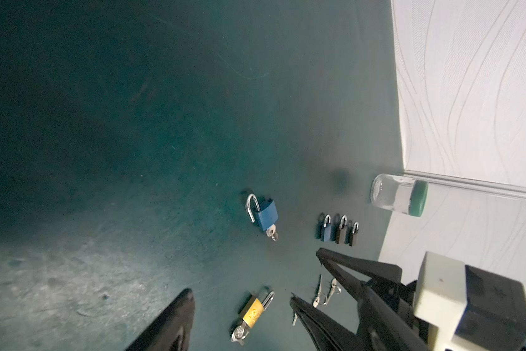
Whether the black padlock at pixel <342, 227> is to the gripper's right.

yes

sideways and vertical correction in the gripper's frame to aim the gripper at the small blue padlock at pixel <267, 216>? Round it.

left 0.01 meters; down 0.05 meters

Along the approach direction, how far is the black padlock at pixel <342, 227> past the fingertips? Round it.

approximately 0.27 meters

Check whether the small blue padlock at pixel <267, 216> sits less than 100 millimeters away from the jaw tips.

no

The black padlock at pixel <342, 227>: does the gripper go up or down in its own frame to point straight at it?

down

